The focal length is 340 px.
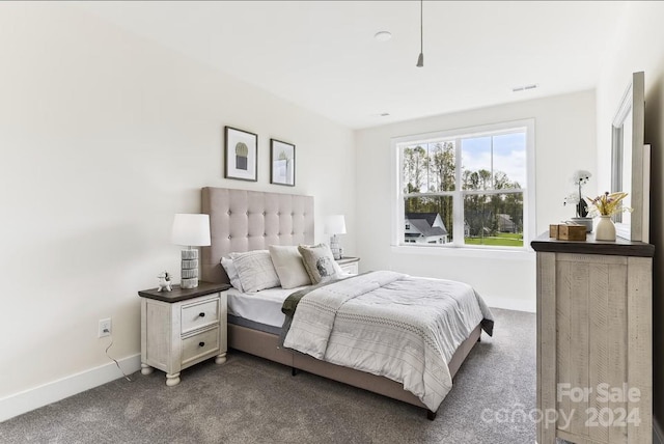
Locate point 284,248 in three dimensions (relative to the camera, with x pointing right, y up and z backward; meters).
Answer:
(-0.46, -0.26, -3.31)

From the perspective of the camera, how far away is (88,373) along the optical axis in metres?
2.41

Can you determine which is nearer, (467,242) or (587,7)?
(587,7)

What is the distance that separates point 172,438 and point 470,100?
14.4 ft

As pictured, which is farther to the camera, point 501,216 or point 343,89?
point 501,216

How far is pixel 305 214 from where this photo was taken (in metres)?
4.38

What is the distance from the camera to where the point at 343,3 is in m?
2.31

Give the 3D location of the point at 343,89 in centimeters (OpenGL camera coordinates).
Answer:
(14, 150, -386)

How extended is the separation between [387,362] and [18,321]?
7.57 ft

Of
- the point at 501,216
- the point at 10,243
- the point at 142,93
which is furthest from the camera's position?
the point at 501,216

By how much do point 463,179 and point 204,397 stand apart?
4.15 meters

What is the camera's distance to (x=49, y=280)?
225cm

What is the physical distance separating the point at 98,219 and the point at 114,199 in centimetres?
19

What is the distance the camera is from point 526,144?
14.2ft

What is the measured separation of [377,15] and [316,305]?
214cm

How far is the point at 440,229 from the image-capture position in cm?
505

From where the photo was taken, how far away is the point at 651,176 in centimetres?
185

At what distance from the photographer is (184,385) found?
2443 millimetres

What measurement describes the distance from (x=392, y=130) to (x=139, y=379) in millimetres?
4466

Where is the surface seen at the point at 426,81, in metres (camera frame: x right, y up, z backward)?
(1.01, 1.49, -3.61)

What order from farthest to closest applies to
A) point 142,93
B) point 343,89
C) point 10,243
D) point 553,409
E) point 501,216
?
point 501,216 > point 343,89 > point 142,93 > point 10,243 > point 553,409

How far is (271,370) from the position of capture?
106 inches
